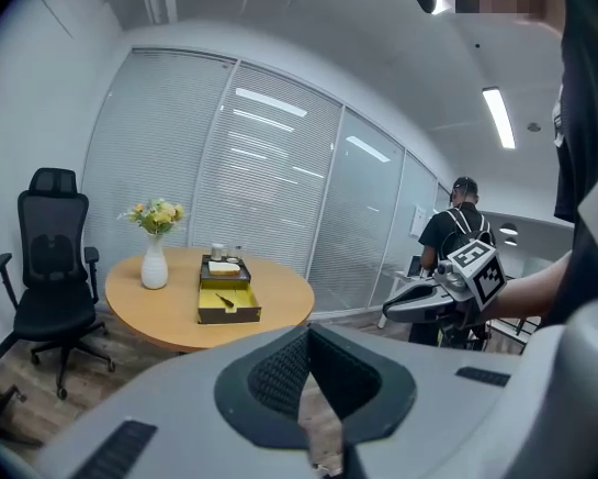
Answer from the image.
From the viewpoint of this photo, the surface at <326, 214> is 1.62 m away.
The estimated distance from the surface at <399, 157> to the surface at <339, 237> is 1.42 m.
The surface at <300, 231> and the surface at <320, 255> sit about 0.36 m from each other.
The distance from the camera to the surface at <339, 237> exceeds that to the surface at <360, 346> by 1.67 m.
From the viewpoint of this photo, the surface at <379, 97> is 1.58 m away.
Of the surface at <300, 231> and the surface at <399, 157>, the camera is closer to the surface at <300, 231>.
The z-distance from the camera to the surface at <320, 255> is 1.70 m.
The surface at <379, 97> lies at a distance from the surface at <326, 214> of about 1.72 m.
